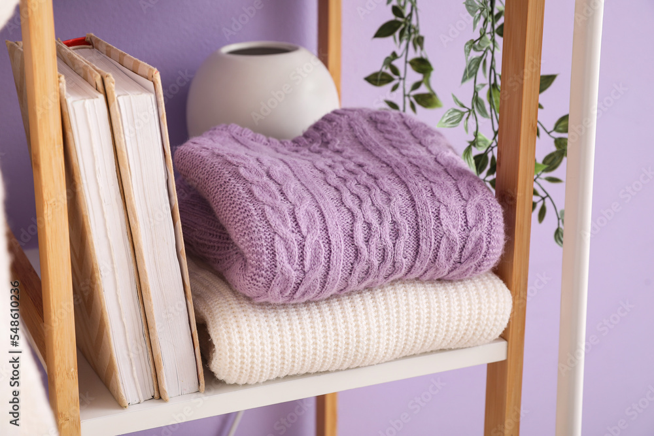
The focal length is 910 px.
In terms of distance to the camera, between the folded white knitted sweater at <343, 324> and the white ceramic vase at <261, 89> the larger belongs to the white ceramic vase.
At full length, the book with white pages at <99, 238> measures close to 22 cm.
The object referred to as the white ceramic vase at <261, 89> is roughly 13 cm long.
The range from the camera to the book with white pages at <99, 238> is 55 cm.
